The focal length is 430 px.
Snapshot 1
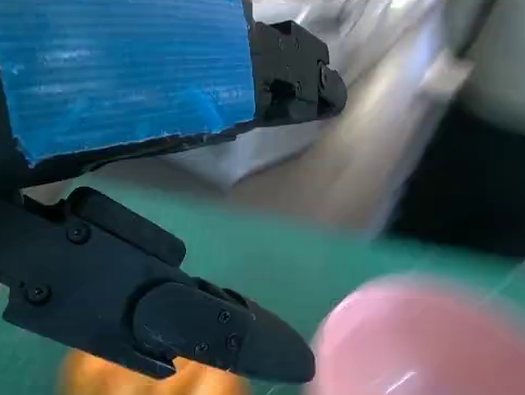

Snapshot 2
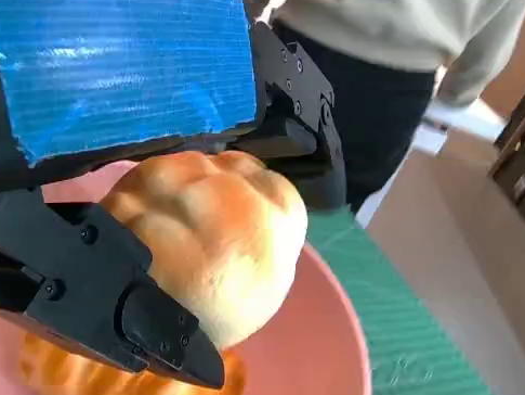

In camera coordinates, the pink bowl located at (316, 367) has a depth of one hundred ninety-six millimetres.
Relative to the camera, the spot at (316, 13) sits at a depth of six hundred fifty-four millimetres.
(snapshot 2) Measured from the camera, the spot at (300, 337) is two hundred fourteen millimetres away.
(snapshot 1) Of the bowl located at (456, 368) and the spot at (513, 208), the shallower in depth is the bowl located at (456, 368).
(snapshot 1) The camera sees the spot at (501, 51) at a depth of six hundred nineteen millimetres.
